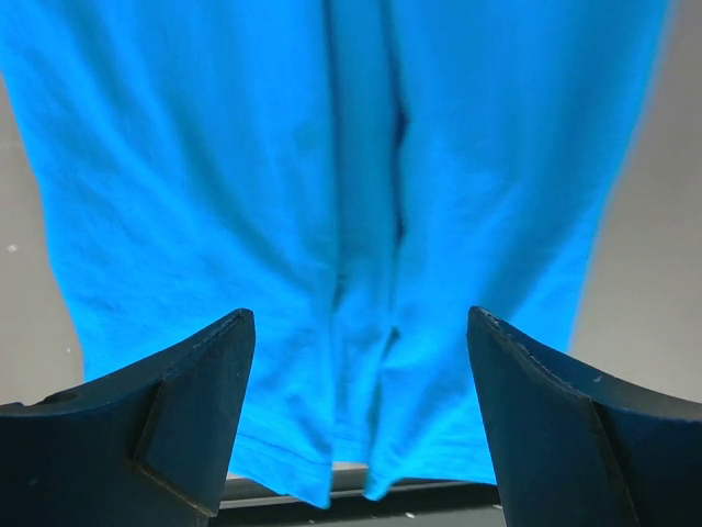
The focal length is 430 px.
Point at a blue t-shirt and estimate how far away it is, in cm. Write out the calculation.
Location: (329, 198)
Endpoints: (51, 254), (589, 254)
Size in pixels = 589 − 51 = 538 px
True size ≈ 22.6 cm
Depth = focal length × true size / size in pixels = 430 × 22.6 / 538 = 18.1 cm
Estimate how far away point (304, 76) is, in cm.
15.2
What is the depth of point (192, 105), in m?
0.156
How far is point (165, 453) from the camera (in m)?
0.083
